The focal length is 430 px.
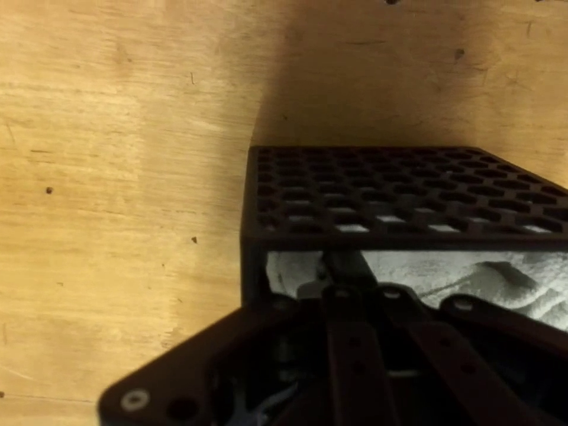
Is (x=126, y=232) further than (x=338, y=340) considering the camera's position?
Yes

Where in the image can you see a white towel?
(433, 268)

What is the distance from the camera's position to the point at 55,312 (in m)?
0.292

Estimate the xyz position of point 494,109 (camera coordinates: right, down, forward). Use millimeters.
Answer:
(122, -60, 258)

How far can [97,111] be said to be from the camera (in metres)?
0.246

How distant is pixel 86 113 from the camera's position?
0.246m

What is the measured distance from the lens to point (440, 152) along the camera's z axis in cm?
24.5

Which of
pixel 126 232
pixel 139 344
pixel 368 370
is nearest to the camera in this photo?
pixel 368 370

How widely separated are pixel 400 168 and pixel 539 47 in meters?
0.116

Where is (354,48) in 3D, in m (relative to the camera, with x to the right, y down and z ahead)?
(0.038, -0.091, 0.242)

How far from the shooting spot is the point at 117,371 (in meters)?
0.312

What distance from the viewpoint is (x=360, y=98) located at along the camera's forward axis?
25.2cm

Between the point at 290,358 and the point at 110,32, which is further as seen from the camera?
the point at 110,32

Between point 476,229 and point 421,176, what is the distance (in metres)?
0.070

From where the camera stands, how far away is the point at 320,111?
0.830 ft

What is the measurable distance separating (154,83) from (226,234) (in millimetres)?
101

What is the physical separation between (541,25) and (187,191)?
219 mm

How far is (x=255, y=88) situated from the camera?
246 millimetres
